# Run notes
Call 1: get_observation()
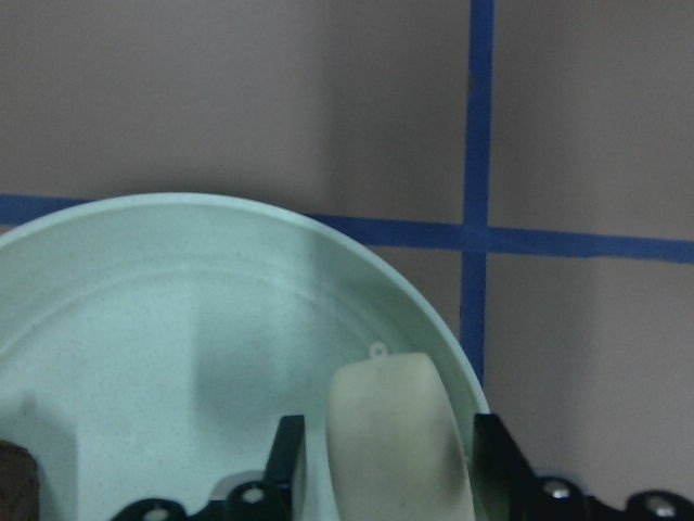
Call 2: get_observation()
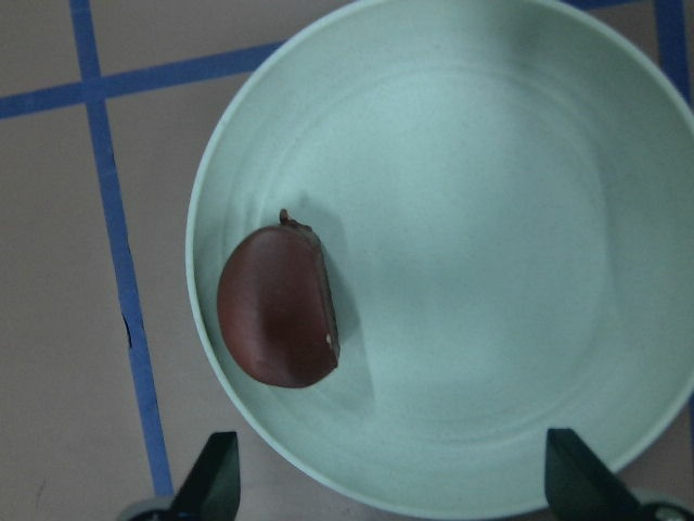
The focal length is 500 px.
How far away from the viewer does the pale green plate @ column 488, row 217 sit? 0.200 m.
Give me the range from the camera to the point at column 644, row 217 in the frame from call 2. 0.188 m.
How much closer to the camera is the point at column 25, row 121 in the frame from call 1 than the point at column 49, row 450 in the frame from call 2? 0.081 m.
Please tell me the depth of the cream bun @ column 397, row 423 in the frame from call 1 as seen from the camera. 0.143 m.
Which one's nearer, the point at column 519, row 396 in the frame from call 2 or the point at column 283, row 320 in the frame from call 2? The point at column 283, row 320 in the frame from call 2.
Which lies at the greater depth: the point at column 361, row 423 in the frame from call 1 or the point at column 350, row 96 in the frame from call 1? The point at column 350, row 96 in the frame from call 1.
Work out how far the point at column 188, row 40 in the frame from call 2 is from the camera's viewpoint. 0.213 m.
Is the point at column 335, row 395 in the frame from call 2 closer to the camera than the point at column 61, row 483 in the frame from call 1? No.
